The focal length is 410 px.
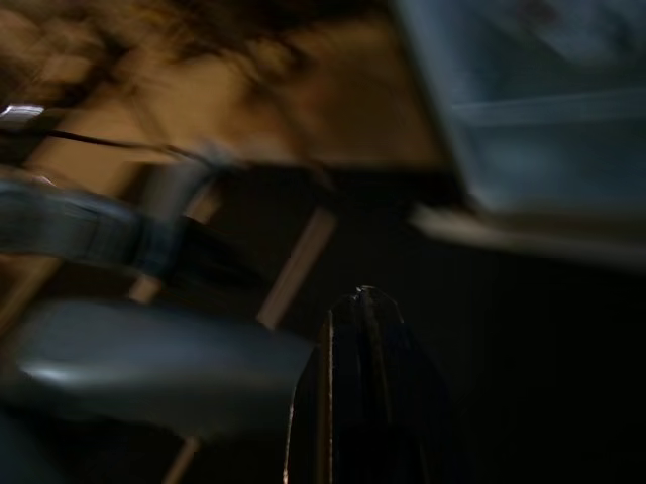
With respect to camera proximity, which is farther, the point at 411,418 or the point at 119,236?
the point at 119,236

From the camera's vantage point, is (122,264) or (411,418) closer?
(411,418)

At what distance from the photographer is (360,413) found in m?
0.066

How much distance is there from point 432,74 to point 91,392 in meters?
0.644

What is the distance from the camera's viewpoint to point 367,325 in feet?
0.275

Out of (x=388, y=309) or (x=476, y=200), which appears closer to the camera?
(x=388, y=309)

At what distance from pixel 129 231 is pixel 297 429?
0.341 metres

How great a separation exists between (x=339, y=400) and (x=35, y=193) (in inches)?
13.96

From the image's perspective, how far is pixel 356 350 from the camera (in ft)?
0.257

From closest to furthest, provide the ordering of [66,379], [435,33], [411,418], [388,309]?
[411,418] < [388,309] < [66,379] < [435,33]

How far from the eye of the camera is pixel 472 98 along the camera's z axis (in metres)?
0.687

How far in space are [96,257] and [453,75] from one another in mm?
591

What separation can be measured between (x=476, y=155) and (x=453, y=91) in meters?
0.131

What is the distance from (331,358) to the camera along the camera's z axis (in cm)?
7.6

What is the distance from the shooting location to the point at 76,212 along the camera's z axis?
1.111 feet

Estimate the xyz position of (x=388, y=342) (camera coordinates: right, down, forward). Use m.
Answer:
(0.013, 0.020, 0.079)

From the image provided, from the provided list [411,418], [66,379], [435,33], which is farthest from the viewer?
[435,33]

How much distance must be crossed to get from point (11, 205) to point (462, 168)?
69.2 centimetres

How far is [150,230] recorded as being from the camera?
1.209 ft

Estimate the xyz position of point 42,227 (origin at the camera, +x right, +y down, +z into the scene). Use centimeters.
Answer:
(-22.5, -0.8, 32.6)

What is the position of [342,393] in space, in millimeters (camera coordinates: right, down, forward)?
(3, 26, 69)

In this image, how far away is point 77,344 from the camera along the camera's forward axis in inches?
11.70

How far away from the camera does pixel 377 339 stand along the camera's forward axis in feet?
0.262
